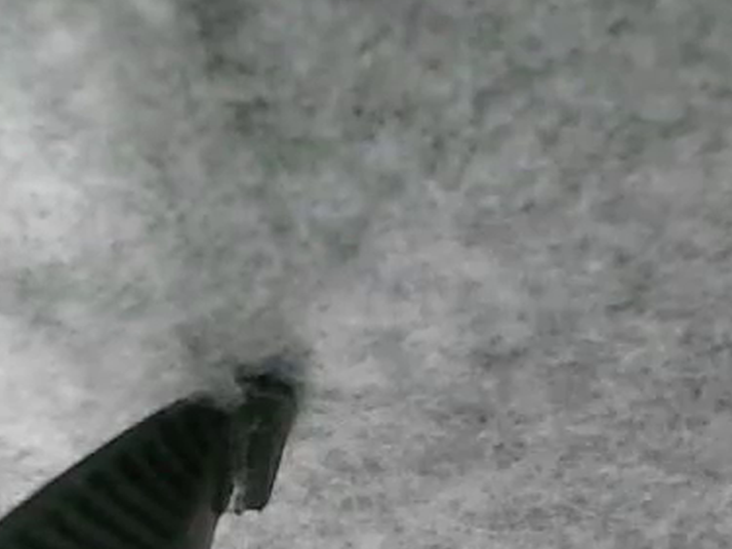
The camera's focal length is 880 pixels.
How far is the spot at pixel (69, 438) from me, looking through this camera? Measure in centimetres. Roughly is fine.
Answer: The spot at pixel (69, 438) sits about 14 cm away.
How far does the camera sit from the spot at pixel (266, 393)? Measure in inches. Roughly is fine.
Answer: Depth: 5 in.
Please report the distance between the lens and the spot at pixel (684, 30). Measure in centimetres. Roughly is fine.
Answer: 10 cm from the camera.
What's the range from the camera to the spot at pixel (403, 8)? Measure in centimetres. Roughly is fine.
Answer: Roughly 9 cm from the viewpoint.
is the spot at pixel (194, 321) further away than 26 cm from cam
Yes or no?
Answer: No
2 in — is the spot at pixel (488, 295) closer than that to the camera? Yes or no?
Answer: No
